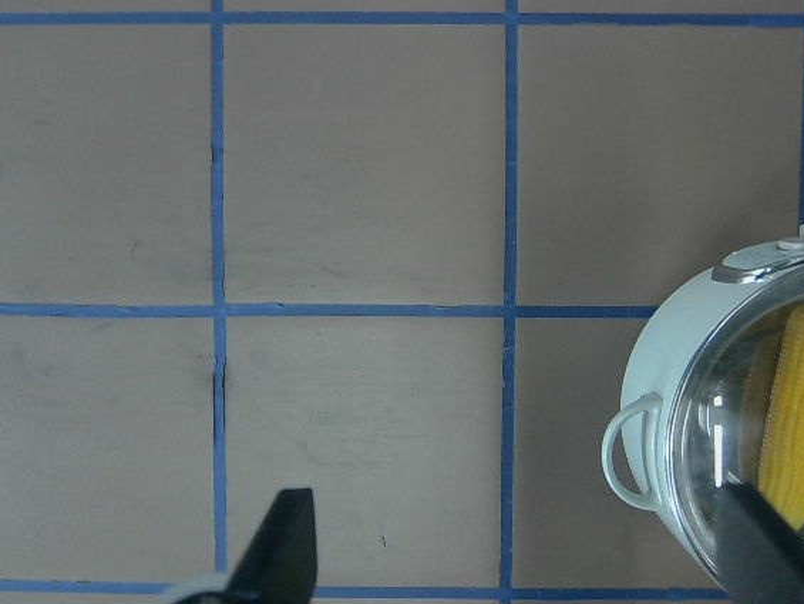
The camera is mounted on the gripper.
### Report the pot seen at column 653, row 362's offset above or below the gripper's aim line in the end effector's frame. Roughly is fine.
Go 4 cm down.

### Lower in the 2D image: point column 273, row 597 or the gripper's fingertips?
In the 2D image, point column 273, row 597 appears lower than the gripper's fingertips.

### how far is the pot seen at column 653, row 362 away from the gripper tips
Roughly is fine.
Looks like 32 cm.

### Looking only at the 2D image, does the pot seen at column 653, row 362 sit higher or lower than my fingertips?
In the 2D image, the pot seen at column 653, row 362 appears higher than the fingertips.

